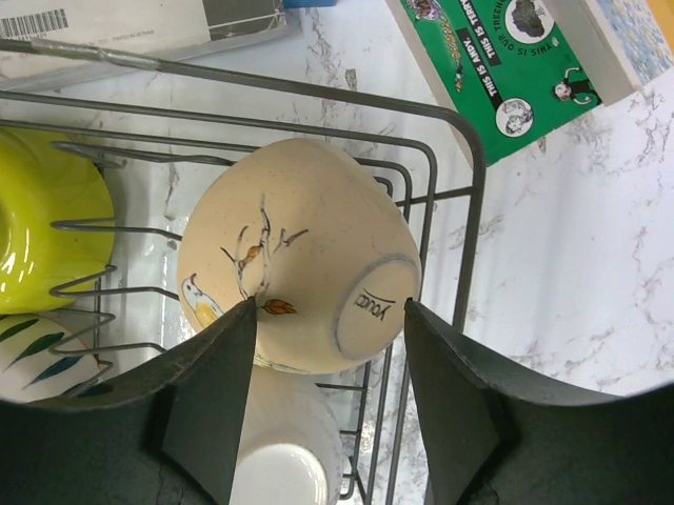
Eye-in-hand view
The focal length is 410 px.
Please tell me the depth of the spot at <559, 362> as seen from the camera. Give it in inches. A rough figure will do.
11 in.
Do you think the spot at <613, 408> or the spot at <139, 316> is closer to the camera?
The spot at <613, 408>.
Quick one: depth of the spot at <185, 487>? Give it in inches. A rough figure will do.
3 in.
